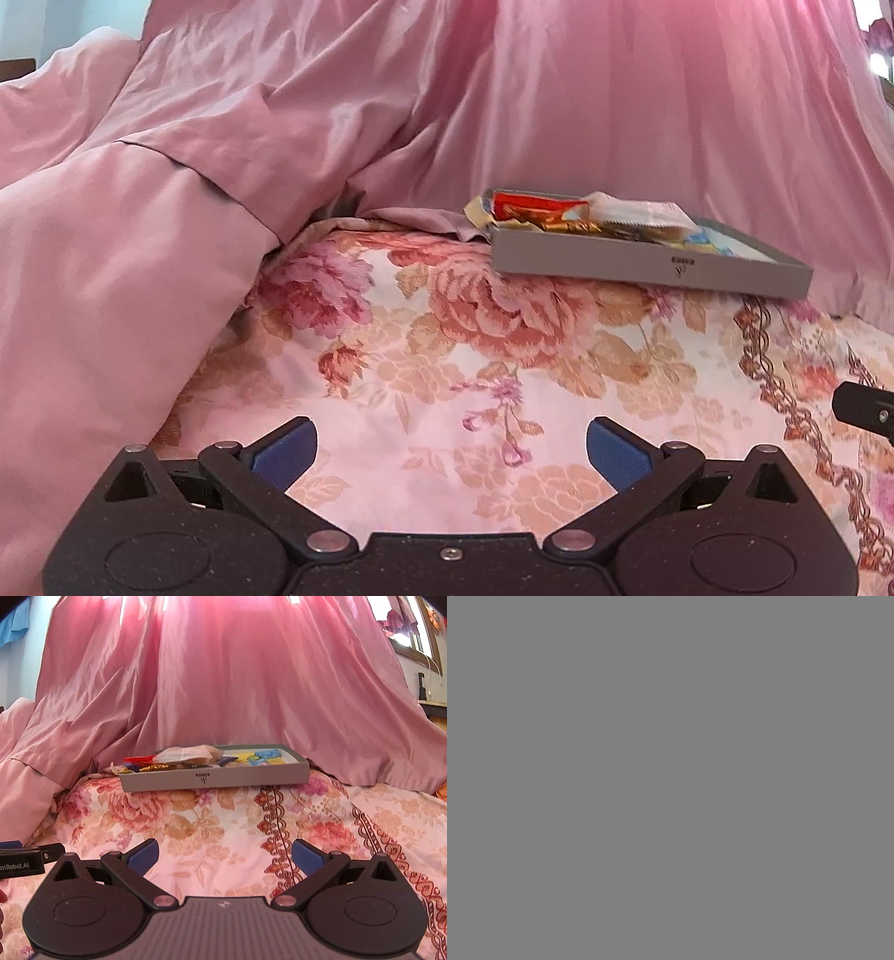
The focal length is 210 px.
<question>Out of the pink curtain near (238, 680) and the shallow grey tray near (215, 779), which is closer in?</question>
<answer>the shallow grey tray</answer>
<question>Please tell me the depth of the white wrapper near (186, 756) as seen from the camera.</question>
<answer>33.4 cm</answer>
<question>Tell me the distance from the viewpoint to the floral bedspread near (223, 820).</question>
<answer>35.7 cm</answer>
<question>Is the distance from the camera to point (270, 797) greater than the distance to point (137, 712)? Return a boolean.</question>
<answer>false</answer>
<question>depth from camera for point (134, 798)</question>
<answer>37.5 cm</answer>
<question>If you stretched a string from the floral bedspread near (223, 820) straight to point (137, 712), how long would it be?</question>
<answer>44.2 cm</answer>
